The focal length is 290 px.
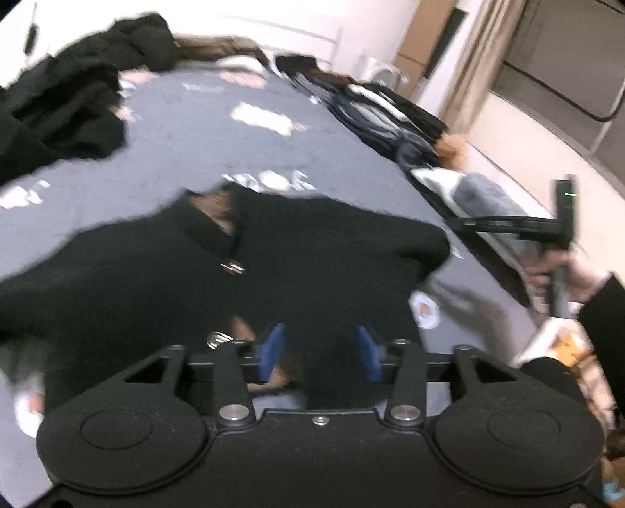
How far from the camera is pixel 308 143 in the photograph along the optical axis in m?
0.81

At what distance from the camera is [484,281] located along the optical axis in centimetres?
58.0

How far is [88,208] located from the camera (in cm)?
35.2

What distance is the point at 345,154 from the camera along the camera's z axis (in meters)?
0.82

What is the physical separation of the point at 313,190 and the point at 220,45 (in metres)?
1.17

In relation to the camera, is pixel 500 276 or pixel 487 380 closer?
pixel 487 380

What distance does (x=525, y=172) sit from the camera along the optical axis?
1311 millimetres

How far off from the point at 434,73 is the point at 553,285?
6.557 feet

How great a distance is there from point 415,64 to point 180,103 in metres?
1.73

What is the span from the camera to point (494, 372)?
0.249ft

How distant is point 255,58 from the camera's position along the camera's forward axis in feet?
4.36

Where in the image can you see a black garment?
[242, 265]

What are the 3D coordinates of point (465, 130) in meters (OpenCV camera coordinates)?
(0.901, -0.805, 1.554)

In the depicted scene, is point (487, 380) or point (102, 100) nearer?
point (487, 380)

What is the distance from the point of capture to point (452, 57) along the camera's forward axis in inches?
59.57

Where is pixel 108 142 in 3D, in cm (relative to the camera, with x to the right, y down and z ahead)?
(-44.2, -23.7, 44.5)

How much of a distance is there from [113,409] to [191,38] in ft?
5.18

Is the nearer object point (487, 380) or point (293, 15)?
point (487, 380)
